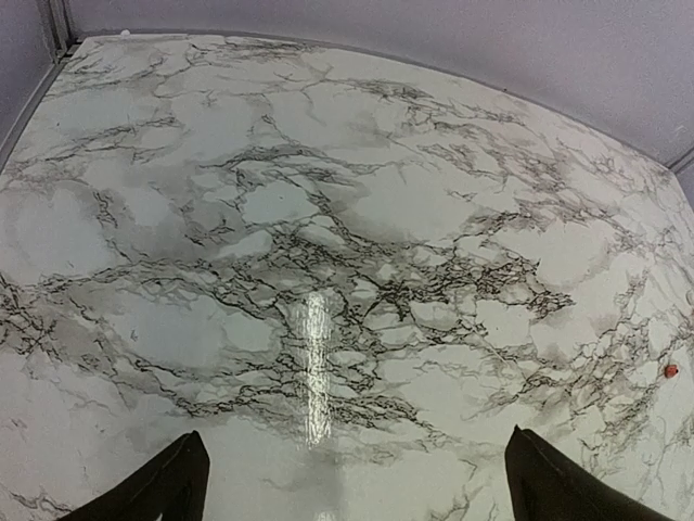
camera to the surface at (631, 143) distance pls
I need it in centimetres.
Approximately 57.8 cm.
Which of the surface at (197, 289) and the surface at (458, 118) is at the front, depth-wise?
The surface at (197, 289).
When you look at this photo, can you tell me which of the two, the surface at (161, 234) or the surface at (172, 427), is positioned farther away from the camera that took it?
The surface at (161, 234).
What depth does the camera see the surface at (620, 356) at? I need it in centimetres.
Approximately 30.7 cm.
Quick one: depth of the surface at (195, 302)? I need it in centimetres.
Approximately 22.5 cm.
What's the as-the-crow-flies distance from the surface at (172, 427) to the surface at (458, 118)? I need it in centimetres.
Approximately 40.5 cm.
I'm wondering how far the surface at (620, 356) is from the surface at (195, 302). I need it in centimetres.
Approximately 39.9 cm.
